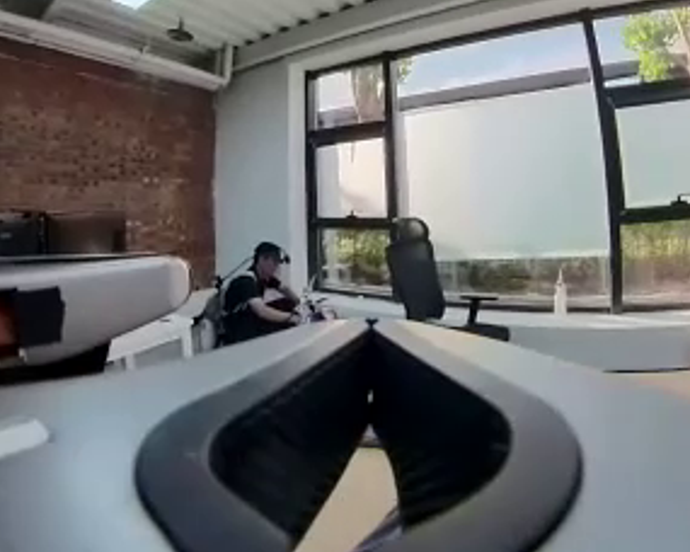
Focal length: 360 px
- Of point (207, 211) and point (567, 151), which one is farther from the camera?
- point (207, 211)
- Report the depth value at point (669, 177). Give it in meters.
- 1.8 m
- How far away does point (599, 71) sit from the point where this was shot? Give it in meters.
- 1.9 m
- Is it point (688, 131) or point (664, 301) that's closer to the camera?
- point (688, 131)
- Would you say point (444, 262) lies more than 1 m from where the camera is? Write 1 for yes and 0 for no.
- 1
